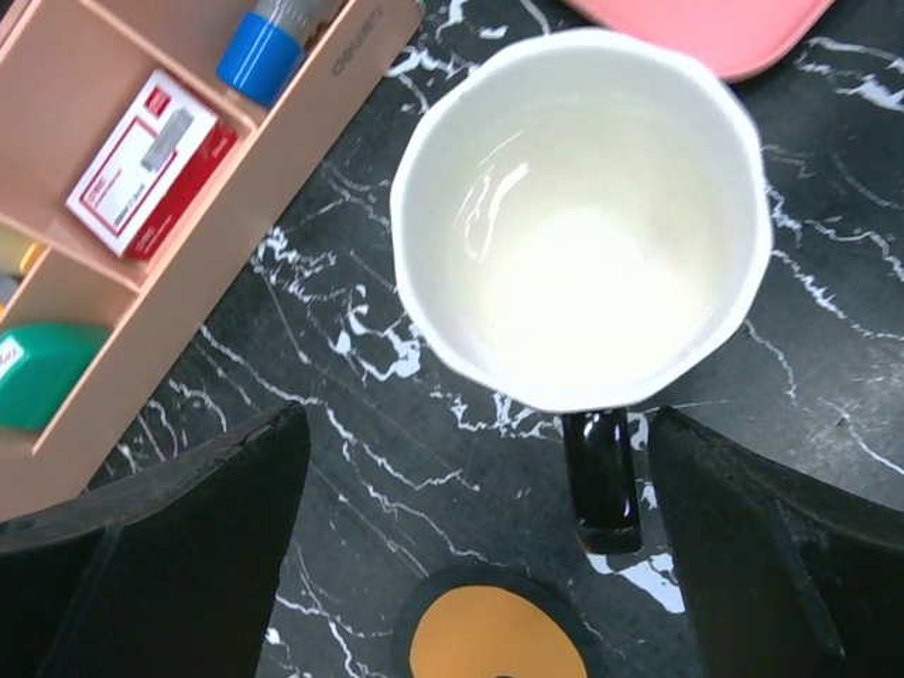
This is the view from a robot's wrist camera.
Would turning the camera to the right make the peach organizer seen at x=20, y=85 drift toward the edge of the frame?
yes

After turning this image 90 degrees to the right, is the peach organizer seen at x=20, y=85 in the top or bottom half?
top

